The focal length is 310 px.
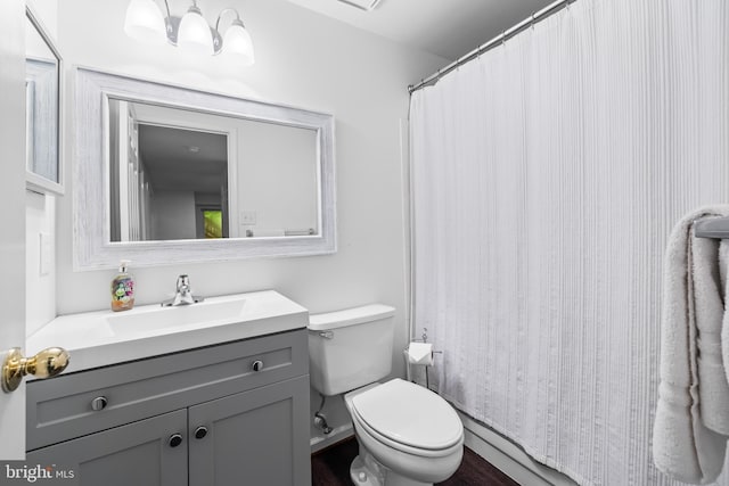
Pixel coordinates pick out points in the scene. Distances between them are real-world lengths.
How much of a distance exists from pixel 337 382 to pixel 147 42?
1695 millimetres

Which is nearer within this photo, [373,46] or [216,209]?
[216,209]

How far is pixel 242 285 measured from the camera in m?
1.47

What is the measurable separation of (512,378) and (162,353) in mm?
1399

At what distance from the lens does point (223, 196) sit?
1.45 metres

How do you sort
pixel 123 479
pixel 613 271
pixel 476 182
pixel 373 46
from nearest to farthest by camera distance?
pixel 123 479, pixel 613 271, pixel 476 182, pixel 373 46

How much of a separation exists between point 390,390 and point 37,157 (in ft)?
5.08

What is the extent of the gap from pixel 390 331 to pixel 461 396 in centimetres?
53

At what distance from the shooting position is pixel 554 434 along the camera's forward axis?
1254 millimetres

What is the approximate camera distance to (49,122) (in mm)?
1021

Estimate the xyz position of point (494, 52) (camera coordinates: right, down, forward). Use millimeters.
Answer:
(612, -892, 1445)

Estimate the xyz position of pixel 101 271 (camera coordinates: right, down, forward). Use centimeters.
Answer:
(-103, 11, 121)

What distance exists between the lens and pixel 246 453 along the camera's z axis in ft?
3.44

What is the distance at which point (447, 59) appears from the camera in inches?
85.5

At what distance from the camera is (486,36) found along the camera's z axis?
1.91 metres

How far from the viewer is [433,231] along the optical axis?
1826 mm

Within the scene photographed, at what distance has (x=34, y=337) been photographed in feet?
2.97

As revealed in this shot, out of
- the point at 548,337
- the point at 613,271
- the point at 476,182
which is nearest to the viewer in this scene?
the point at 613,271

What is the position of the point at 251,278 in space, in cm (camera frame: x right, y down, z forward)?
(-55, 17, 150)

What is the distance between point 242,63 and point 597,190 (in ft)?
5.12

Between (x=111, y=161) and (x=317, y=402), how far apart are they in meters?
1.46

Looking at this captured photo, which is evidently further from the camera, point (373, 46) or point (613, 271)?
point (373, 46)

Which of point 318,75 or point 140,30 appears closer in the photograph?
point 140,30
